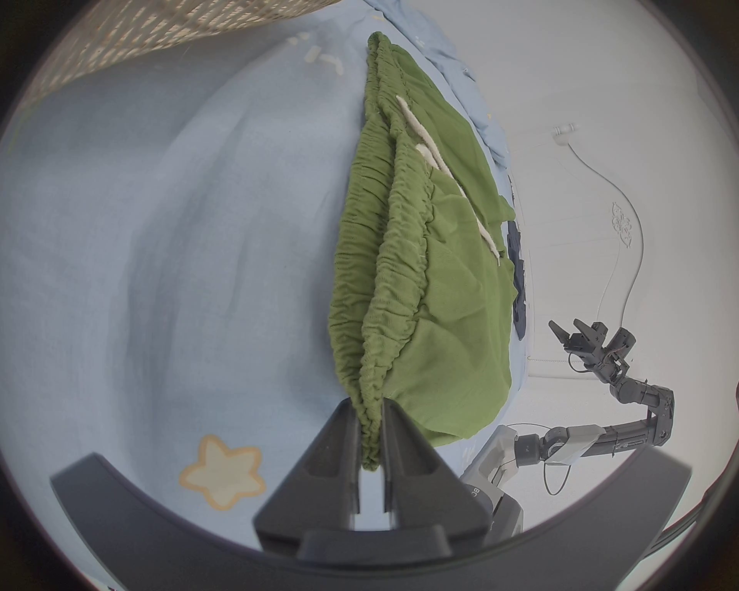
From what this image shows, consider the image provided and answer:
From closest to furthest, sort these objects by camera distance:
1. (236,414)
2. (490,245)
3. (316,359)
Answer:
(236,414) → (316,359) → (490,245)

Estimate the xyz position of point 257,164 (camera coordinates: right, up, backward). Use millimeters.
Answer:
(-48, 56, -69)

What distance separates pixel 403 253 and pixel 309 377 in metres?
0.069

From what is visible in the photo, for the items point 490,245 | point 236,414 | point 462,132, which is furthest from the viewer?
point 490,245

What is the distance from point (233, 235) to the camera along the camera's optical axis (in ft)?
0.212

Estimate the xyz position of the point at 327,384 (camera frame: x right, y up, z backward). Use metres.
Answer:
(-0.020, -0.042, -0.090)

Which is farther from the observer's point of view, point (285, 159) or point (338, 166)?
point (338, 166)

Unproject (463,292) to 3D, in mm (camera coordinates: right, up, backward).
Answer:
(53, 2, -106)

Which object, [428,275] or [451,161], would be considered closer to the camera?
[428,275]

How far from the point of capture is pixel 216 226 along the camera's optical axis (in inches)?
2.35

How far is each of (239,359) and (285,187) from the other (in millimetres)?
75

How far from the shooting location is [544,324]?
0.719 metres

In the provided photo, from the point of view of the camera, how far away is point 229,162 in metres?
0.061

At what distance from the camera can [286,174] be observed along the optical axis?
0.259ft

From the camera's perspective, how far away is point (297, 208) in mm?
84

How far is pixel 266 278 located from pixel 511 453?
620 millimetres

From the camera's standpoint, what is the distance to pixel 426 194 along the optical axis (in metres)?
0.099

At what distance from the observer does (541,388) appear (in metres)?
0.655

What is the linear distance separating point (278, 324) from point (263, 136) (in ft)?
0.279

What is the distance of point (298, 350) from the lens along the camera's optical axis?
8.1 cm

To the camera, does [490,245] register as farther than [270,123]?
Yes

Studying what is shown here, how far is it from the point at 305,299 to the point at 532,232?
46.21 inches
